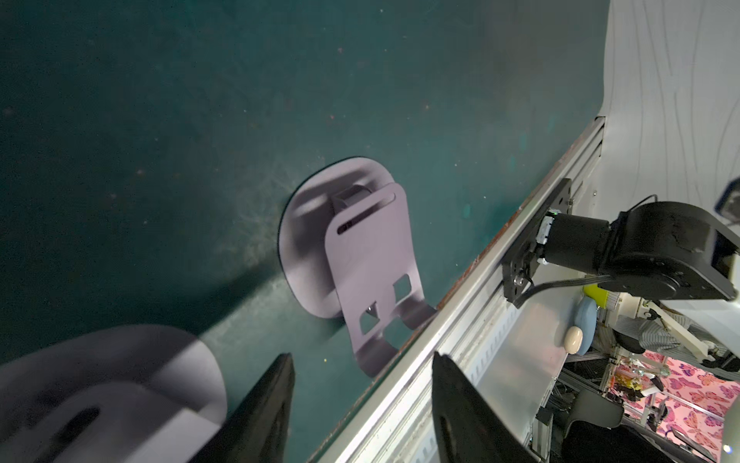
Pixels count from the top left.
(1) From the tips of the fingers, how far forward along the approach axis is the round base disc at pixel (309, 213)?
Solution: 0.055 meters in the pointing direction.
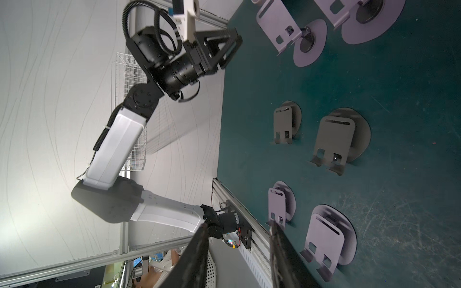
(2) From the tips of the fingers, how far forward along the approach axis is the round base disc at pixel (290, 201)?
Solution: 0.213 meters in the pointing direction.
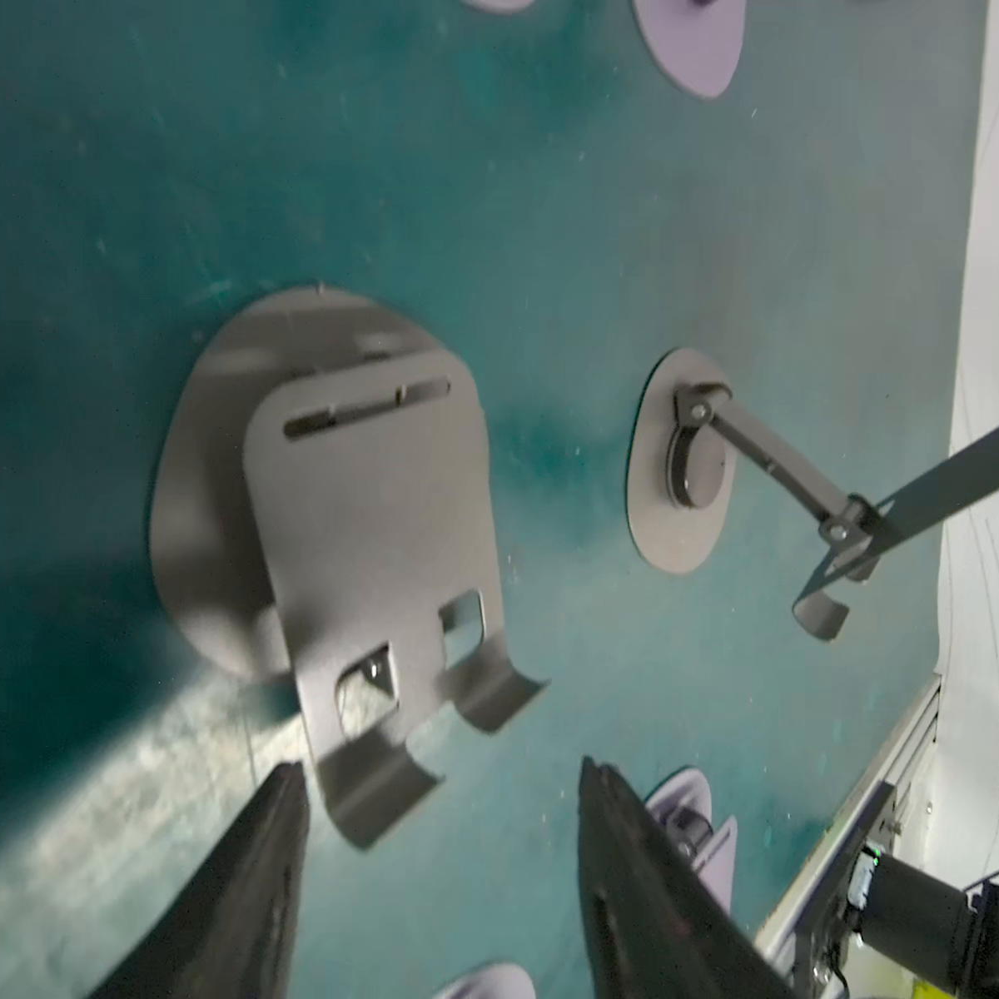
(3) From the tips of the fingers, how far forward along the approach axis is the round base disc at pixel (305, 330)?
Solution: 0.057 meters in the pointing direction.
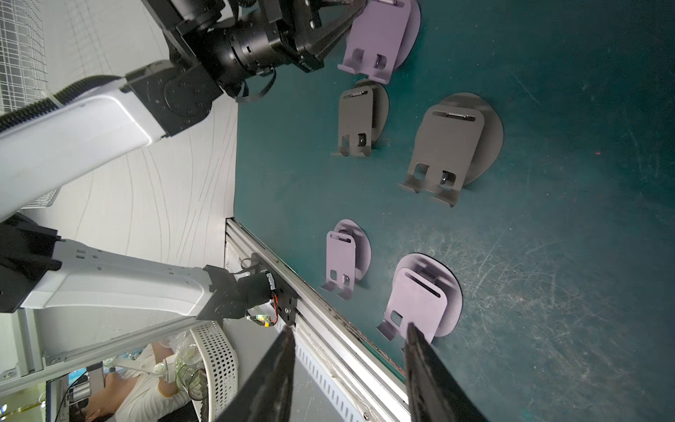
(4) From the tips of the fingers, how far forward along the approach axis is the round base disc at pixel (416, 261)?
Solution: 0.162 meters in the pointing direction.
